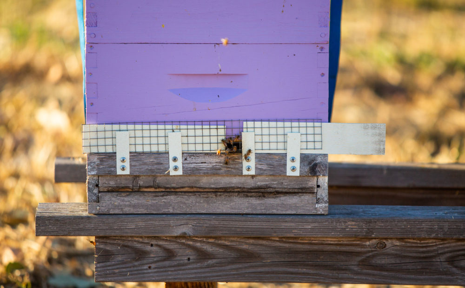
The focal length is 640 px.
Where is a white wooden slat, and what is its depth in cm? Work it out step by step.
Pixel: (122, 153)
Edge pixels: (122, 131), (122, 174)
Apparent size = 174 - 131 = 43 px
Physical size: about 7.4 cm
Depth = focal length * physical size / apparent size = 640 * 7.4 / 43 = 110.1 cm
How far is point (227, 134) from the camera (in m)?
1.09
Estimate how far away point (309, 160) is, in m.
1.09
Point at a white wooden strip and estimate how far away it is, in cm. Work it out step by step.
Pixel: (152, 138)
Edge pixels: (82, 138), (224, 136)
Apparent size = sqrt((224 - 82)^2 + (138 - 136)^2) = 142 px
Physical size: about 24.2 cm
Depth = focal length * physical size / apparent size = 640 * 24.2 / 142 = 109.1 cm
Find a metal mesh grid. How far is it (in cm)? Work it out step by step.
Pixel: (203, 134)
Edge pixels: (82, 138), (320, 132)
Apparent size = sqrt((320 - 82)^2 + (138 - 132)^2) = 238 px
Physical size: about 40.6 cm
Depth = focal length * physical size / apparent size = 640 * 40.6 / 238 = 109.2 cm
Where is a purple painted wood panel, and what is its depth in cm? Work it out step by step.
Pixel: (205, 81)
Edge pixels: (88, 83), (326, 80)
Apparent size = sqrt((326 - 88)^2 + (83 - 80)^2) = 238 px
Physical size: about 40.6 cm
Depth = focal length * physical size / apparent size = 640 * 40.6 / 238 = 109.2 cm
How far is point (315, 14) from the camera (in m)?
1.07
